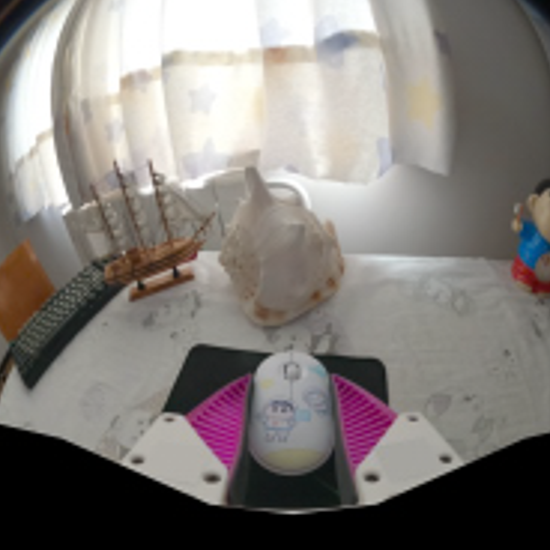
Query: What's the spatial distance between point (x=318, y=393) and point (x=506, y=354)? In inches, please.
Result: Straight line: 12.6 inches.
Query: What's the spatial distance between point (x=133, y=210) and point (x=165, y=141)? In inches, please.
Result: Straight line: 14.6 inches.
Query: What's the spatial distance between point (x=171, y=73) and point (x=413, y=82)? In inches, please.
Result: Straight line: 22.0 inches.
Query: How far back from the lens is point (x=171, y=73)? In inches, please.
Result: Looks like 17.1 inches.
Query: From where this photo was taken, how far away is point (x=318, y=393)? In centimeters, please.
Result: Depth: 12.8 centimeters.
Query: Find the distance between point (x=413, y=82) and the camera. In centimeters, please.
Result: It's 39.8 centimeters away.
